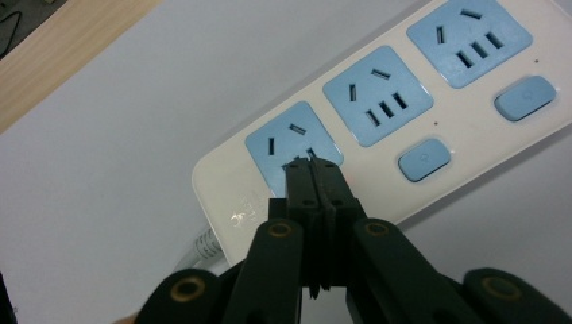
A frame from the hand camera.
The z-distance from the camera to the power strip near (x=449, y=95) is 11.5 centimeters.
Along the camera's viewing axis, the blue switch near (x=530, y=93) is 10.6 centimeters out.
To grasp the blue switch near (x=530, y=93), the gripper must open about 1.1 centimeters.
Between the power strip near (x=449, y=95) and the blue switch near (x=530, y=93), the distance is 2.6 centimeters.
